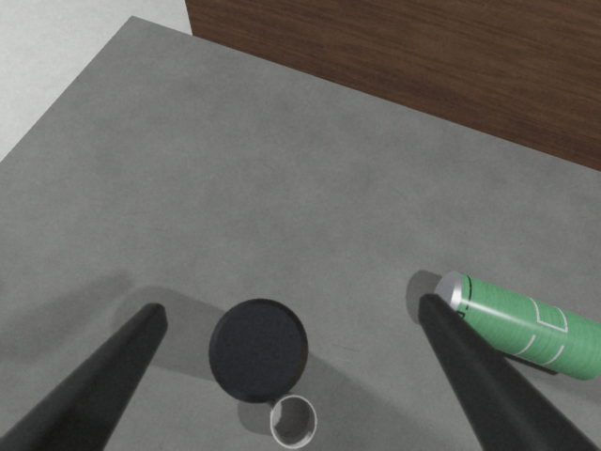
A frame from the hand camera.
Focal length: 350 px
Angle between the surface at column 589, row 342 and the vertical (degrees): 84
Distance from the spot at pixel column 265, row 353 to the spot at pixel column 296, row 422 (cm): 14.1
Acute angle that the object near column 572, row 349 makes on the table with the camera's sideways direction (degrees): 20
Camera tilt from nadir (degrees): 24
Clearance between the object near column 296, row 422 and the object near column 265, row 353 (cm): 0.6
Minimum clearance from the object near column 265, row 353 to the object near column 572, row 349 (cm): 12.7
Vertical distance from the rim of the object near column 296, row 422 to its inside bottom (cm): 3.8
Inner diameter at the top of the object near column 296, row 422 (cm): 3.2
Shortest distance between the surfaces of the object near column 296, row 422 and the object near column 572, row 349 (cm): 12.9
